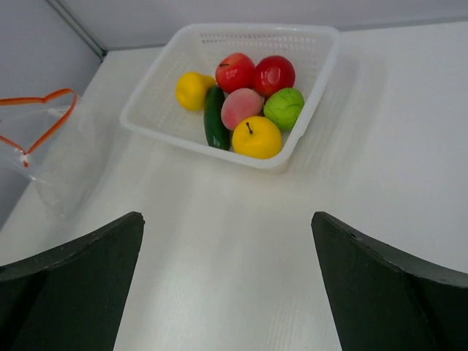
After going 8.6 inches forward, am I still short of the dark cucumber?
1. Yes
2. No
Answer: 1
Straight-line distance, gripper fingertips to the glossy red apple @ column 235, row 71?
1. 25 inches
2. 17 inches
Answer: 2
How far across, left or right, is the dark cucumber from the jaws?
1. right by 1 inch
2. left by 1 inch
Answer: 2
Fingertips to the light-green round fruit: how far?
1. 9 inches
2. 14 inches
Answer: 2
